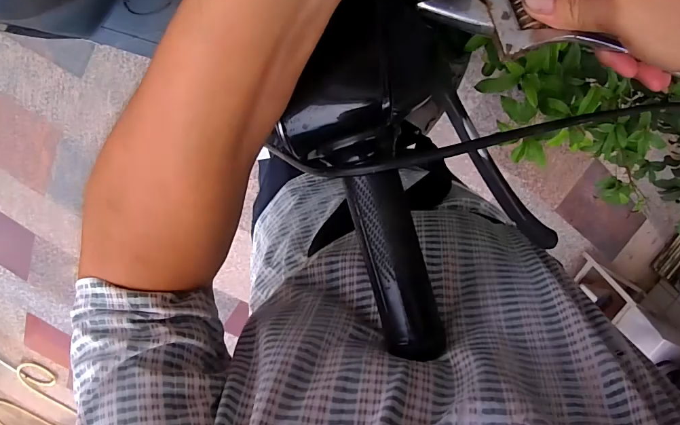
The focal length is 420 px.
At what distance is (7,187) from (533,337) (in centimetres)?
184.6

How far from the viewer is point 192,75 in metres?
0.150

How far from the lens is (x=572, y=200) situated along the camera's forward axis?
167.3 cm

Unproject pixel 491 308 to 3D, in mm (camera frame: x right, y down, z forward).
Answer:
(101, 65, 261)

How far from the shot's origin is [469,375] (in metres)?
0.197

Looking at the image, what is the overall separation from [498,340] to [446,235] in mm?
110

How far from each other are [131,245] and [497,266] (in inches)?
9.65

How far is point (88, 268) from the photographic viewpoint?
209 mm

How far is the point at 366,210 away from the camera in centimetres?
23.2

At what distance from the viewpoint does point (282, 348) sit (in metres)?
0.223

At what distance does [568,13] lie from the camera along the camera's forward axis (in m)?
0.173

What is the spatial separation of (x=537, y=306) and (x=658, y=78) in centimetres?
16.6

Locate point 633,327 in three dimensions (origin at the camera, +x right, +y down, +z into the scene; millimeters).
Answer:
(1134, 460, 1285)

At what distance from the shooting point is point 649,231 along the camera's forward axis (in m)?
1.807

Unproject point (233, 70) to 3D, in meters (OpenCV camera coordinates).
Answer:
(-0.041, -0.054, 0.150)

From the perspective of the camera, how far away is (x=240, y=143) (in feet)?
0.621

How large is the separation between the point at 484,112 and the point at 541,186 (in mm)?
441
